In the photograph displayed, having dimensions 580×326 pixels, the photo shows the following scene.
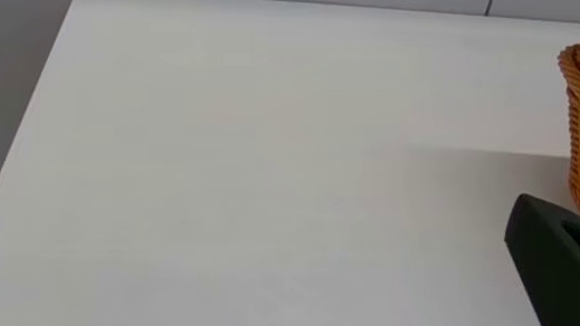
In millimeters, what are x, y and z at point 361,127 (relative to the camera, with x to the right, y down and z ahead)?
(53, -25, 572)

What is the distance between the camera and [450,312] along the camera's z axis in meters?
0.417

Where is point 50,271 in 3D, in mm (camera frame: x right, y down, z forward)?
(-135, 61, 392)

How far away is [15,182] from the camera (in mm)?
453

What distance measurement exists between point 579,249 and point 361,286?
1.040 ft

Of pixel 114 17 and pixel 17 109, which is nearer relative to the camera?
pixel 114 17

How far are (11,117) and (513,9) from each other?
551 millimetres

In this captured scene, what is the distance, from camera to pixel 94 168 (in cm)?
47.7

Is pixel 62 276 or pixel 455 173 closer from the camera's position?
pixel 62 276

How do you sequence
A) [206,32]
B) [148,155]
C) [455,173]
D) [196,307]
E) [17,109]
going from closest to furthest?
[196,307]
[148,155]
[455,173]
[206,32]
[17,109]

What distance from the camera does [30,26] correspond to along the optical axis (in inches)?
29.40

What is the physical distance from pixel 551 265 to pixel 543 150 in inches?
19.27

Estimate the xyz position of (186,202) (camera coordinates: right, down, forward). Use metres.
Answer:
(-0.068, 0.026, 0.462)

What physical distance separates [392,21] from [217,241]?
0.390 metres

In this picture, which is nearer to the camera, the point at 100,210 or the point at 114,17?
the point at 100,210

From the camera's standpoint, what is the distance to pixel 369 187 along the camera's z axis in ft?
1.665

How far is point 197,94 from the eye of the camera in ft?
1.900

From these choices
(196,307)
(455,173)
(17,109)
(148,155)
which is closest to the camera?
(196,307)

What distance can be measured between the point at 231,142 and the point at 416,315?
191 mm

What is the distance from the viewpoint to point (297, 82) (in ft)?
2.023

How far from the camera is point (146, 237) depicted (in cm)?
42.9

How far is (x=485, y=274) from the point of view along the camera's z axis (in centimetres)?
45.1

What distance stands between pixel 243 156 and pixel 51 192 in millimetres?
138
